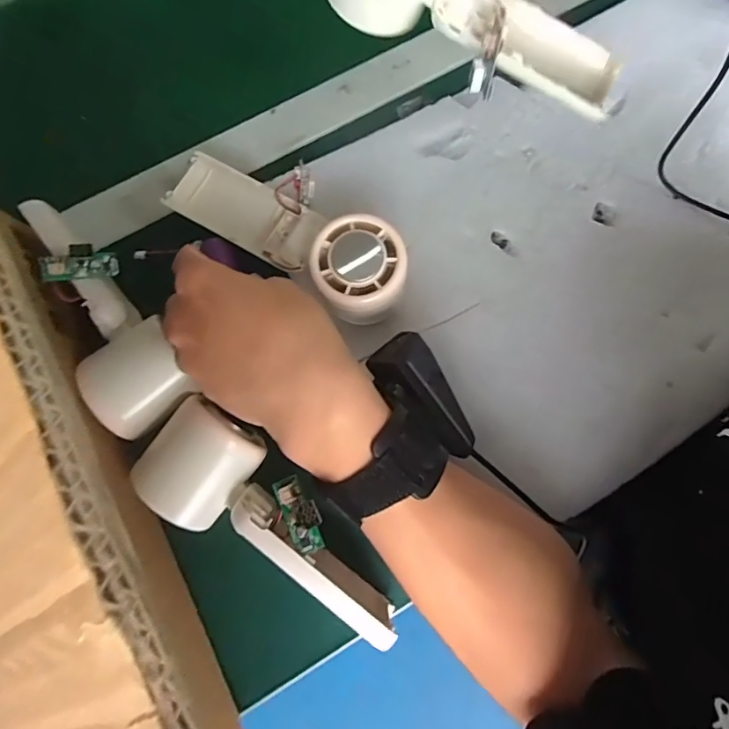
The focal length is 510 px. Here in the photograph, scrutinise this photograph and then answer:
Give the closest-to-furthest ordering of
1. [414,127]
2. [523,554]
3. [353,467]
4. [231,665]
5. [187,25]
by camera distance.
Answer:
[353,467] < [523,554] < [231,665] < [414,127] < [187,25]

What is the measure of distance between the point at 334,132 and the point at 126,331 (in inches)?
8.00

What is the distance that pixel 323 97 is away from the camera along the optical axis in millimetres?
366

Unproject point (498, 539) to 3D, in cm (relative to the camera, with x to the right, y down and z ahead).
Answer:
(6.5, 8.2, 25.7)

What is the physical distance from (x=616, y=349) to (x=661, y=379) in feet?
0.101

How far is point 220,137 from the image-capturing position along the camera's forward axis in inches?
14.29

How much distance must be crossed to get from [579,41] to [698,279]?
17.5 centimetres

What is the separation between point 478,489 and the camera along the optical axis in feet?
0.878

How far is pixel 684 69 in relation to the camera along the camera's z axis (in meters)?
0.355

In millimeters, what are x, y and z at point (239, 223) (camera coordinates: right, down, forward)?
(-81, -92, 316)

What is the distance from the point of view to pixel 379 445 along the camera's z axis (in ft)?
0.745

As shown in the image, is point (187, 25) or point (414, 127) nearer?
point (414, 127)

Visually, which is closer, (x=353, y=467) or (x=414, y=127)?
(x=353, y=467)

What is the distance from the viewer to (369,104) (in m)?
0.370

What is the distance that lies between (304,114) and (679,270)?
0.956ft

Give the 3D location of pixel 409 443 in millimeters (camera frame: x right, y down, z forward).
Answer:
(20, 33, 232)

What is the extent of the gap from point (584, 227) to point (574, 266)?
0.029m

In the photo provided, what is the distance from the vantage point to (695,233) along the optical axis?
0.332m

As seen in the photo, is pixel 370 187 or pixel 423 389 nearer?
pixel 423 389

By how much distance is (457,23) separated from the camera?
229 mm

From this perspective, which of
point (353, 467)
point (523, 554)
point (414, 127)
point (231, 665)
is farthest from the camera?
point (414, 127)

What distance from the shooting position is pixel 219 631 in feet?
1.030

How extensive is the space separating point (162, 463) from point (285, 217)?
0.161 meters
